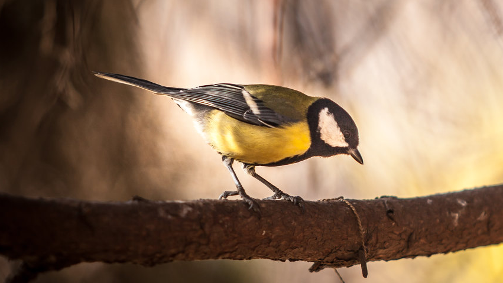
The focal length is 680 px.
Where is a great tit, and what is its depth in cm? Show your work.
Location: (260, 125)
Opposite edges: (93, 72), (359, 152)
Apparent span = sqrt((359 - 93)^2 + (152 - 72)^2) = 278 px
True span: about 13.2 cm
Depth = focal length * true span / apparent span = 680 * 13.2 / 278 = 32.3 cm
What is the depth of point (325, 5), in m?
0.337
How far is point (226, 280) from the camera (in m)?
0.439
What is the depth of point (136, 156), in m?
0.391
